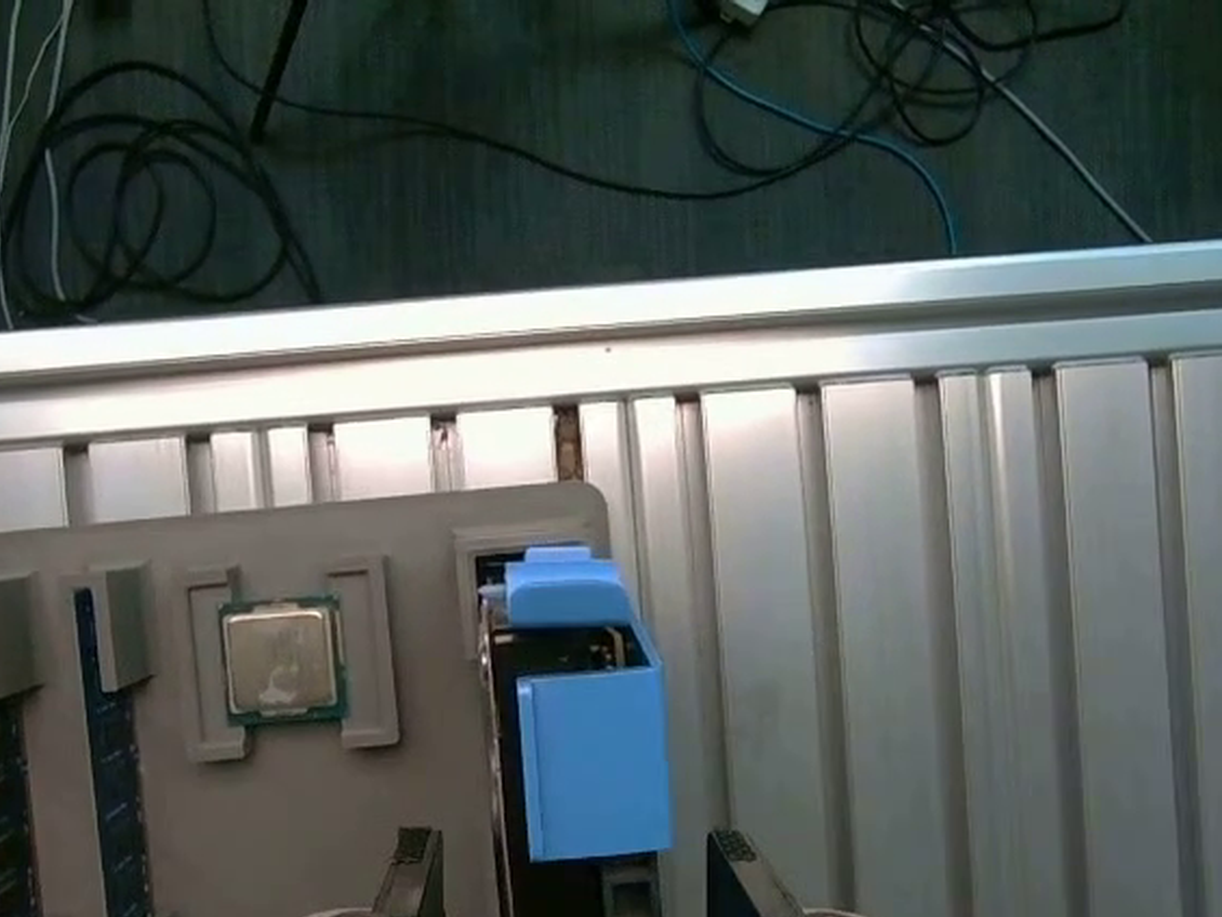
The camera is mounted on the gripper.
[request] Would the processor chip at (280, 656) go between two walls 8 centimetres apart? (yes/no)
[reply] yes
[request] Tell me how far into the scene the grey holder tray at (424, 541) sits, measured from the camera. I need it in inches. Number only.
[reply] 10.7
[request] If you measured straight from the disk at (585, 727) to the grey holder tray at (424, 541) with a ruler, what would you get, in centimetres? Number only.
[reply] 16.0
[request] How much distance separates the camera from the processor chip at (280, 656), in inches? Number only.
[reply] 10.2
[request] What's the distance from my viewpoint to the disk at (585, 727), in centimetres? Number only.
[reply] 12.1
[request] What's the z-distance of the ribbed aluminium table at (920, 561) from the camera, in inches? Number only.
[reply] 11.2
